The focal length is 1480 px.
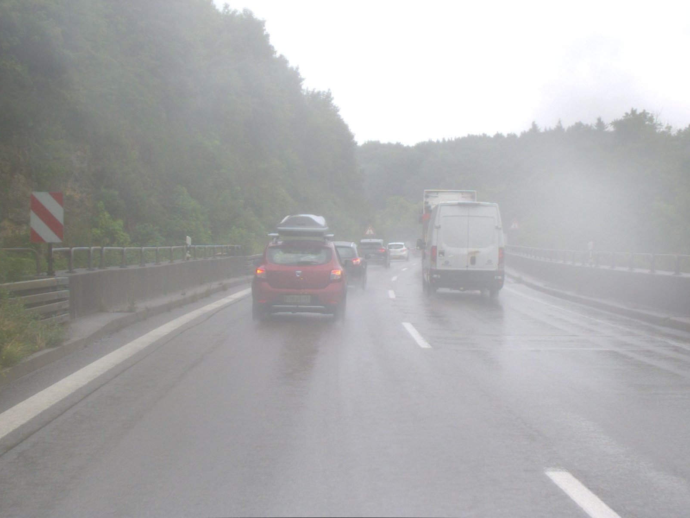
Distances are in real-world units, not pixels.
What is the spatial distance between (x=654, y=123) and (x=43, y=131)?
8.15m

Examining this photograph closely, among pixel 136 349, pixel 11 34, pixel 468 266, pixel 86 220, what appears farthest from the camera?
pixel 468 266

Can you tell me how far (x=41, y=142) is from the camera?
58.4ft

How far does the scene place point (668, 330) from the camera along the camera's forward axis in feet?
66.0

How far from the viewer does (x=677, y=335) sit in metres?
20.1

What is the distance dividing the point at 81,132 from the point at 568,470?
9.73 m

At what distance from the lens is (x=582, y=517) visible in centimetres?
819

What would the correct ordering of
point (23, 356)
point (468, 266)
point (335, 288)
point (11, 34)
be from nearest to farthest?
point (23, 356)
point (11, 34)
point (335, 288)
point (468, 266)

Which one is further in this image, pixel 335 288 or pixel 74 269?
pixel 335 288

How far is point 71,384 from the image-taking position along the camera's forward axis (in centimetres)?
1777

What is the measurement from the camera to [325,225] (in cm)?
2609

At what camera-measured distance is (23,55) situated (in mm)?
17788

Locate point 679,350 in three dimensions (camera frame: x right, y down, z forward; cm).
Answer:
(453, 123, 2006)

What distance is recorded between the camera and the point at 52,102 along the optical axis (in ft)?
58.3

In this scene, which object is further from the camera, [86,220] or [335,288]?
[335,288]

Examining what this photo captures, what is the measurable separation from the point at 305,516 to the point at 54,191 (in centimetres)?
1455

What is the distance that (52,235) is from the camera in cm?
2204

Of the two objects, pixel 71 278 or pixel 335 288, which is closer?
pixel 71 278

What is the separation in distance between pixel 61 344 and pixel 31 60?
134 inches

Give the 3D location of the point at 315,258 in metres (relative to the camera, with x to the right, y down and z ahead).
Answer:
(-0.52, -0.01, 26.07)

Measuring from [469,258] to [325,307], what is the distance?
497 inches

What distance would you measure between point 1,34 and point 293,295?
9.39 m

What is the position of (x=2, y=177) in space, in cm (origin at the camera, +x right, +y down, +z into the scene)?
(-414, -98, 1779)
